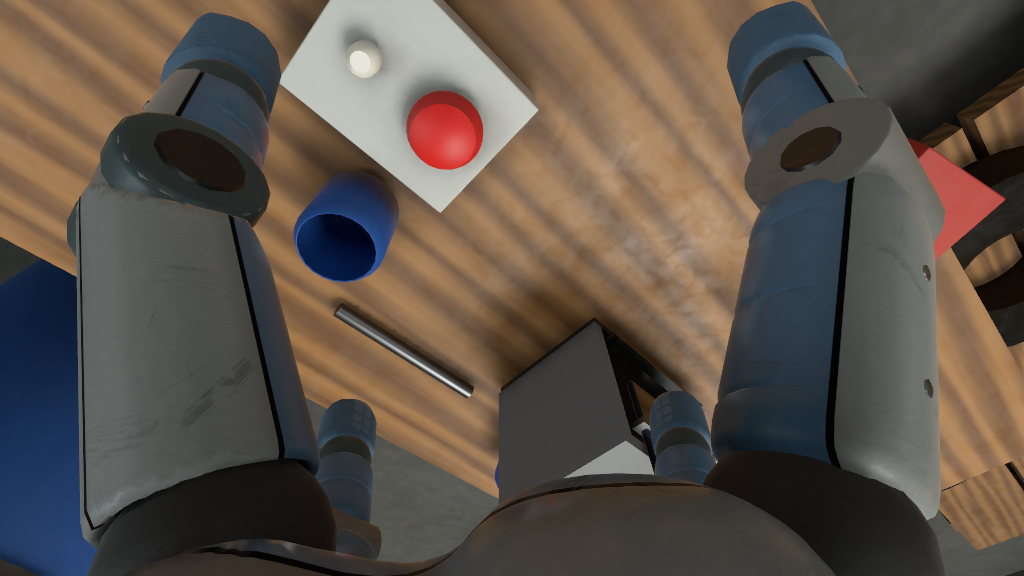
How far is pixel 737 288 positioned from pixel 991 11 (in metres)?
1.20

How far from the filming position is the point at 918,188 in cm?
6.8

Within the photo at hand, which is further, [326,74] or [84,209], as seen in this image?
[326,74]

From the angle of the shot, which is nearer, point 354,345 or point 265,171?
point 265,171

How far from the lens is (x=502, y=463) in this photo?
0.58m

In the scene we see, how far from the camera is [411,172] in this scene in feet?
1.48

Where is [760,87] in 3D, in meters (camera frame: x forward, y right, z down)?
(0.093, 0.049, -0.040)

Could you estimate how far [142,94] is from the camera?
458mm

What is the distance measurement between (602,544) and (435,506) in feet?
8.05

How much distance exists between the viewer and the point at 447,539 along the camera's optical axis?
2.40 meters

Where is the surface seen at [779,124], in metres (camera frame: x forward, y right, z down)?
(0.082, 0.046, -0.028)

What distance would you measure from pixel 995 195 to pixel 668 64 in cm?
35.8

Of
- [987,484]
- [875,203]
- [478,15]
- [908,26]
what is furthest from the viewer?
[987,484]

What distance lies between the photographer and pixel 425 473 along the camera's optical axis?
82.13 inches

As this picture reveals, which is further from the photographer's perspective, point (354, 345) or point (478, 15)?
point (354, 345)

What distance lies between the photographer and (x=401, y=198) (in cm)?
52.5

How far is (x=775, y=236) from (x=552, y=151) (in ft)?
1.49

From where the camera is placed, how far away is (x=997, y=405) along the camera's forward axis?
745mm

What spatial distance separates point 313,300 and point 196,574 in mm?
606

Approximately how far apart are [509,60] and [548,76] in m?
0.04

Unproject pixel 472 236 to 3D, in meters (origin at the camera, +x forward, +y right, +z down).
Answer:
(0.554, -0.046, -0.060)

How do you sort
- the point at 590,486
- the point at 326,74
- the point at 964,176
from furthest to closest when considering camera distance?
the point at 964,176 → the point at 326,74 → the point at 590,486

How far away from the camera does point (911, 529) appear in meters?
0.04
